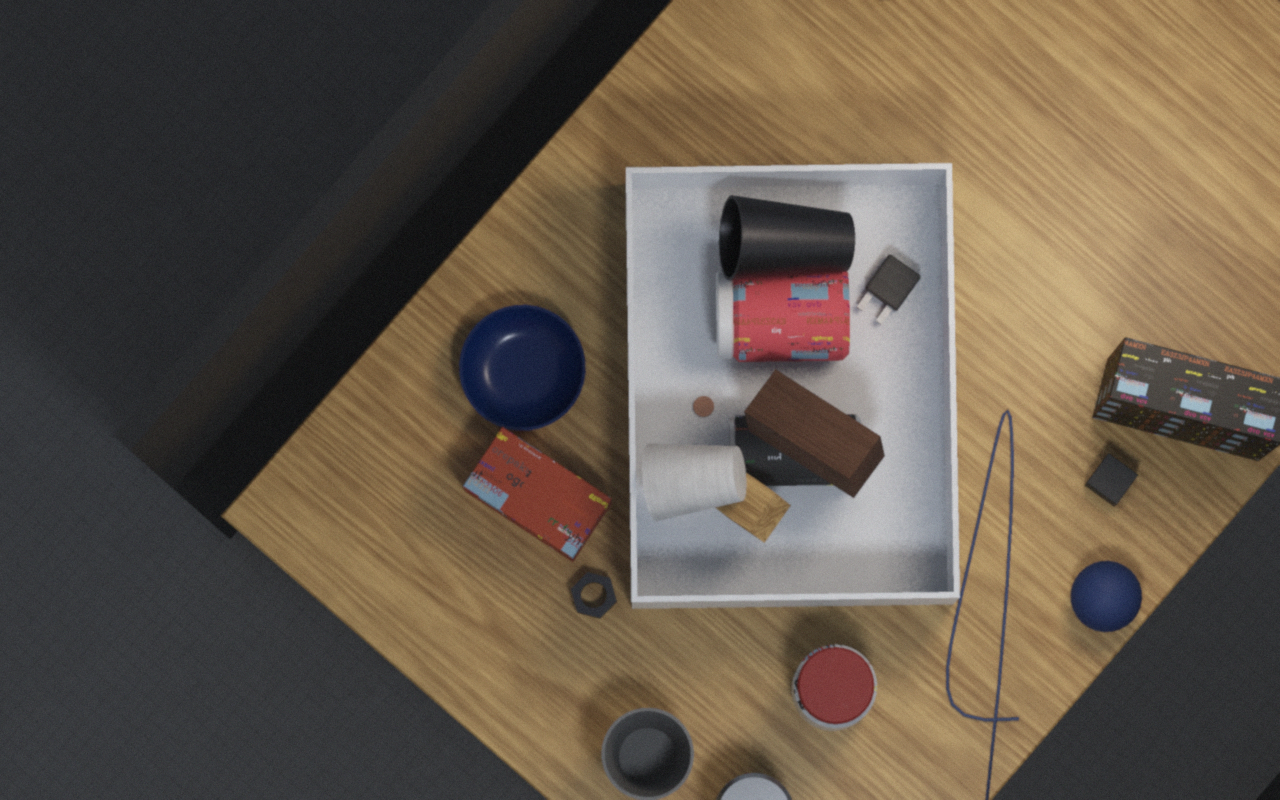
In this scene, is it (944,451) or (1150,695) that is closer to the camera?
(944,451)

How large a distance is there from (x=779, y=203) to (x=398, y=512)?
464 millimetres

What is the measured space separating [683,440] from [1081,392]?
37.6 centimetres

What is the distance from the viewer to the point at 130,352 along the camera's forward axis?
6.48m

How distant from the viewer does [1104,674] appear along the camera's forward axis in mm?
6447

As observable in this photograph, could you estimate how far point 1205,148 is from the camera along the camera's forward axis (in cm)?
562.0

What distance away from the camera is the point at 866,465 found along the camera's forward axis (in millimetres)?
5473

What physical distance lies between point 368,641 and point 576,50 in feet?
2.18

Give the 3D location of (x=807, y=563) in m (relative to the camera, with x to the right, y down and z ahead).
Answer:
(0.157, 0.153, 5.584)

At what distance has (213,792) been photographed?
6.44m

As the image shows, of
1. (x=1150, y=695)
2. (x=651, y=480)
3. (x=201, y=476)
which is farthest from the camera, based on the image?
(x=1150, y=695)

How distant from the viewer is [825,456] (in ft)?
17.91

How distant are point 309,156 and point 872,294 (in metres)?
1.08

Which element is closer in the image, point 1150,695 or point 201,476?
point 201,476

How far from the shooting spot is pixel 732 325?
5522 millimetres

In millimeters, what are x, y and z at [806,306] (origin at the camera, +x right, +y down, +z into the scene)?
(154, -86, 5517)

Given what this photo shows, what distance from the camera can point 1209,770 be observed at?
6437mm
